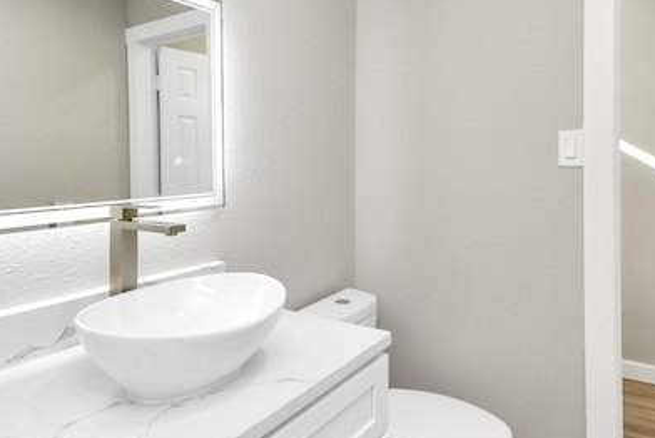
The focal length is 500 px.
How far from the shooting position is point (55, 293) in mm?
1101

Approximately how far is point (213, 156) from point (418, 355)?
3.79ft

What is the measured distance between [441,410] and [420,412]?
0.08m

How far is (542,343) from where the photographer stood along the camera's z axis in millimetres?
1742

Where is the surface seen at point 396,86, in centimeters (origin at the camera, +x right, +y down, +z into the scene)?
(28, -54, 195)

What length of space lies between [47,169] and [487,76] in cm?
141

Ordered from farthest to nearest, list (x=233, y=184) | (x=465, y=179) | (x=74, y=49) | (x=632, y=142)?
(x=632, y=142) → (x=465, y=179) → (x=233, y=184) → (x=74, y=49)

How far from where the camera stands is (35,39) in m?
1.02

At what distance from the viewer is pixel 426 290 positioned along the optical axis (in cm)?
197

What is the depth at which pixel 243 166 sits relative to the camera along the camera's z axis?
1.53m

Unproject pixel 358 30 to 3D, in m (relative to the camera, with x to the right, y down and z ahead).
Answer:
(0.13, -0.79, 2.01)

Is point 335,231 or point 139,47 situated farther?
point 335,231

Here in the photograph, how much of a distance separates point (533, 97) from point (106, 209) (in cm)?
137

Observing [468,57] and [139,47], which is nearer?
[139,47]

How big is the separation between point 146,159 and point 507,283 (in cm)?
127

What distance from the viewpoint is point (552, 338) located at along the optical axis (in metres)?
1.72

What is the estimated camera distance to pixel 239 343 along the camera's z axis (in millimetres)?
858

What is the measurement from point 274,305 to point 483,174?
1.10m

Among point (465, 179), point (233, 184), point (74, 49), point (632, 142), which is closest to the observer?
point (74, 49)

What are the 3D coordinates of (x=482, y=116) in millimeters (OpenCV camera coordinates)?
(565, -377, 1769)

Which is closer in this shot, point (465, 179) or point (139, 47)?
point (139, 47)

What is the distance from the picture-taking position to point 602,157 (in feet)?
5.05

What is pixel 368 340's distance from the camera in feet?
3.73
